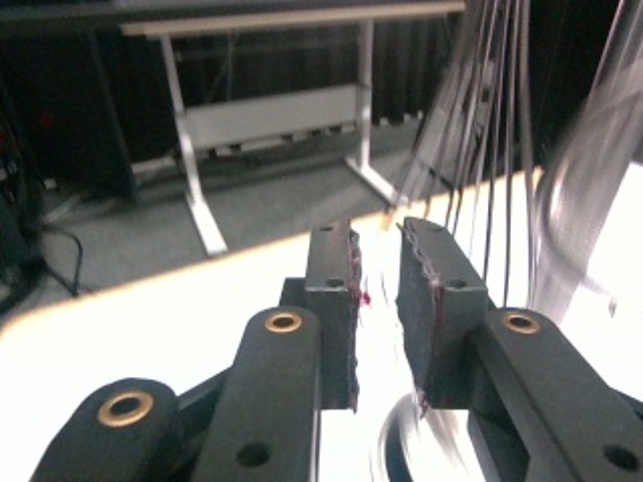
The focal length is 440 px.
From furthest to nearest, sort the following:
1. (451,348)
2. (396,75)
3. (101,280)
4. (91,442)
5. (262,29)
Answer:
(396,75) → (262,29) → (101,280) → (451,348) → (91,442)

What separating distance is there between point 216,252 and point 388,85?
134.3 cm

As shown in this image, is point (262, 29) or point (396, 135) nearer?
point (262, 29)

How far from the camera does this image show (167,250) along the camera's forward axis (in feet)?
5.130

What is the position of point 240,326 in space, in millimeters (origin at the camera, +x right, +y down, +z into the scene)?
(-68, 72, 371)

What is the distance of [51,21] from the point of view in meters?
0.831

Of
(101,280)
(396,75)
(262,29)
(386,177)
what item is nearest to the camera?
(101,280)

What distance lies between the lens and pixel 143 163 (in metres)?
2.000

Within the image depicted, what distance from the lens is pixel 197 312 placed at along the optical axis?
1.262 feet

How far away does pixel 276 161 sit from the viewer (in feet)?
6.988

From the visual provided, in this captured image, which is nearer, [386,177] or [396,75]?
[386,177]

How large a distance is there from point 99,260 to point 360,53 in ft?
4.135

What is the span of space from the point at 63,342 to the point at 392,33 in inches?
83.88

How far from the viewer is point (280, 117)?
5.546 feet

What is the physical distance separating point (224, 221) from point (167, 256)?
271mm

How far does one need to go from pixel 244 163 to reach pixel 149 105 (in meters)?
0.474

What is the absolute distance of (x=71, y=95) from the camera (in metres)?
1.466

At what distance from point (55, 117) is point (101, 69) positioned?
37.1cm

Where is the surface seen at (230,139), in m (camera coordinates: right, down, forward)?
(-0.344, -0.383, 1.659)

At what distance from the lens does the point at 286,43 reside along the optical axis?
1820mm

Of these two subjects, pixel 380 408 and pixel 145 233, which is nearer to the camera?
pixel 380 408

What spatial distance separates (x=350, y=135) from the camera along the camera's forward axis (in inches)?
92.60

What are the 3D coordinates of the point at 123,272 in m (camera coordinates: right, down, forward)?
(-0.657, 0.104, 1.468)
